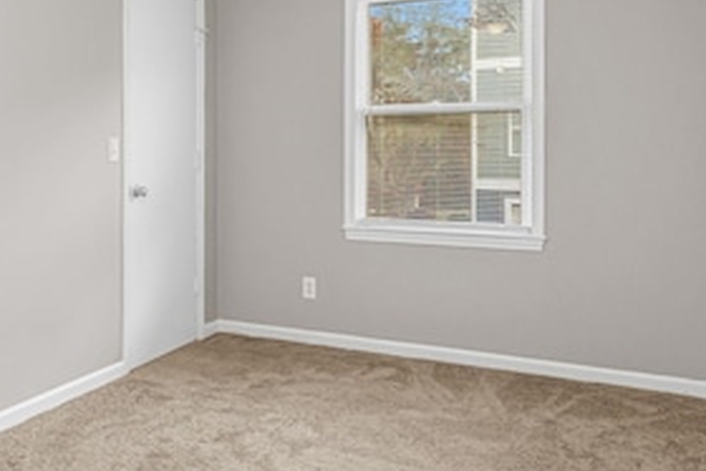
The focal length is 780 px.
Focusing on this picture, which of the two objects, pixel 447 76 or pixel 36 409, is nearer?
pixel 36 409

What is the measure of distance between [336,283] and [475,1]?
69.5 inches

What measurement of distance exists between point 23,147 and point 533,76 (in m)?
2.63

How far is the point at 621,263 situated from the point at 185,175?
2320 mm

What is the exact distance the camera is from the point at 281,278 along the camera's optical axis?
4.82 m

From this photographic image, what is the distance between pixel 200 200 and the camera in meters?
4.64

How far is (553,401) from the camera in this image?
394 cm

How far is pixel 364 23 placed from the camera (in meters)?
4.56

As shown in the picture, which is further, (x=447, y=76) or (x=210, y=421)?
(x=447, y=76)

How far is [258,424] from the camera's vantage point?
3383 mm

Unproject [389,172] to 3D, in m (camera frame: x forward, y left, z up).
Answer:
(4.63, -0.19, 0.37)

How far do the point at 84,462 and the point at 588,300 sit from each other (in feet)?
8.63

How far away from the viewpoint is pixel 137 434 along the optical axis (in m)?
3.17

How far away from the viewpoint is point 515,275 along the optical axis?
440cm

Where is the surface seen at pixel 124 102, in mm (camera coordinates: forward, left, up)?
(3815, 1161, 679)

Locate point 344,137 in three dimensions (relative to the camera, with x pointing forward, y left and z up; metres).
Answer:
(4.60, 0.07, 0.58)

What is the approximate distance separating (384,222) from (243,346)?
3.59 feet

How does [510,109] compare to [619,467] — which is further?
[510,109]

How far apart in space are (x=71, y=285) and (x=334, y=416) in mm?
1318

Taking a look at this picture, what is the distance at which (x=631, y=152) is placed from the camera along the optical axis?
4161 mm

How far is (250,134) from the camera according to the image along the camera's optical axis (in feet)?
15.6
